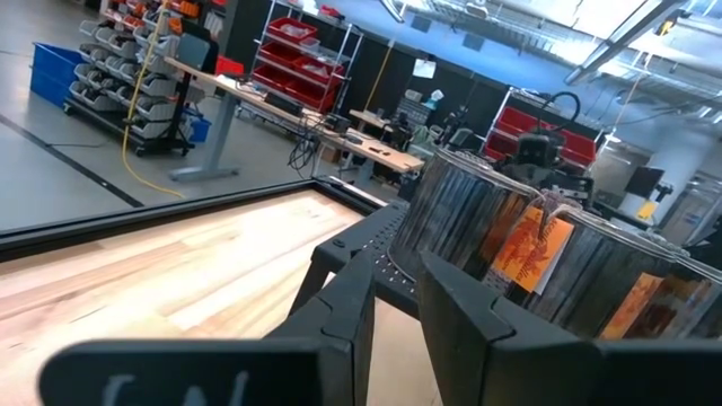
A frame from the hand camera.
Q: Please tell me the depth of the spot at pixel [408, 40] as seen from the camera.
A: 186.3 inches
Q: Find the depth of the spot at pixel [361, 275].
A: 3.4 inches
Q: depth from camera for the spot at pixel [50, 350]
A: 10.1 inches
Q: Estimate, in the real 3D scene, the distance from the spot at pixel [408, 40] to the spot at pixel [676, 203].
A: 141.6 inches
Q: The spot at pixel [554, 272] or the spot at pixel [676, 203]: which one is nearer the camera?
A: the spot at pixel [554, 272]
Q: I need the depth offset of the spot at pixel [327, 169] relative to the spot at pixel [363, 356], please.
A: 136.4 inches
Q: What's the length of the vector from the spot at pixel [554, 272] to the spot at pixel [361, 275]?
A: 7.6 inches
